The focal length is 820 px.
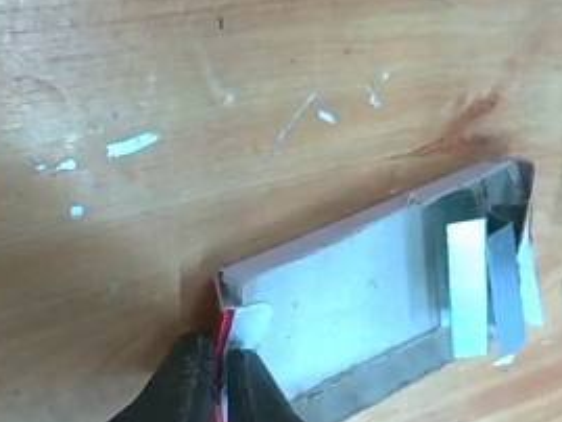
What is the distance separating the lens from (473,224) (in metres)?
0.169

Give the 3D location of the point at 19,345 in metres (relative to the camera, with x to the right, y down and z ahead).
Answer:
(-0.042, 0.022, 0.128)

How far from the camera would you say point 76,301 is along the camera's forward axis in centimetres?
13.1

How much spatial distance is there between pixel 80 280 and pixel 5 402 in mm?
24

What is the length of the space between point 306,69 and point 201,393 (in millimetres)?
58

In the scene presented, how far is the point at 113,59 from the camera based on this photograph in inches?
4.75

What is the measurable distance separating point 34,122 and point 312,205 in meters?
0.057

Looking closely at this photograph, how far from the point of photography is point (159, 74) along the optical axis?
0.126 metres

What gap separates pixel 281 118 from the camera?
14.2 centimetres

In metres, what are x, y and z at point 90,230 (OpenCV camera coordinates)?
(-0.030, 0.003, 0.128)

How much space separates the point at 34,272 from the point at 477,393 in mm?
128

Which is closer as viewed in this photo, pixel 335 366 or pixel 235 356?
pixel 235 356

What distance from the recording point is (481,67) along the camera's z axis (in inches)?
6.58

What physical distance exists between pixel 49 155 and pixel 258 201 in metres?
0.041

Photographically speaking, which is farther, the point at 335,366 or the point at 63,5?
the point at 335,366

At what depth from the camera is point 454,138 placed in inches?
6.69

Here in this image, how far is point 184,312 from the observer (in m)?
0.145

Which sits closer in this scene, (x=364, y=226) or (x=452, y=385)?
(x=364, y=226)

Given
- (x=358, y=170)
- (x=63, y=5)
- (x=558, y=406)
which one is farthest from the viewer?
(x=558, y=406)

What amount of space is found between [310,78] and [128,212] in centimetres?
3.9

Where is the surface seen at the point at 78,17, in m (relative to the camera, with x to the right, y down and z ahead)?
(-0.029, -0.027, 0.116)

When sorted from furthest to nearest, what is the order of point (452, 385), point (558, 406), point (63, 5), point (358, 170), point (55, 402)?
point (558, 406)
point (452, 385)
point (358, 170)
point (55, 402)
point (63, 5)

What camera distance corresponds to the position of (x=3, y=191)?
0.386ft
